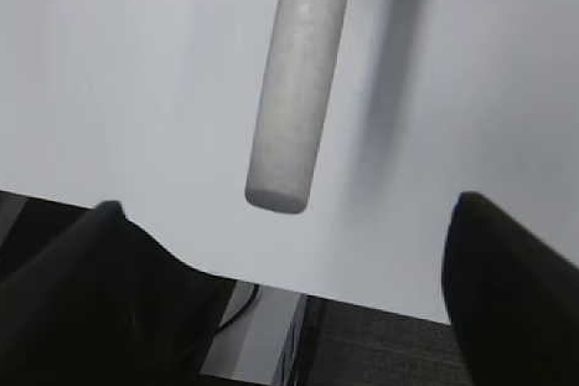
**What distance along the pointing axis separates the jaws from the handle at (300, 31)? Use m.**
0.055 meters.

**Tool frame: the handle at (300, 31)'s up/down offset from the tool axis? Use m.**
Up: 0.028 meters.

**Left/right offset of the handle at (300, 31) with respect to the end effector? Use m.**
Right: 0.004 meters.

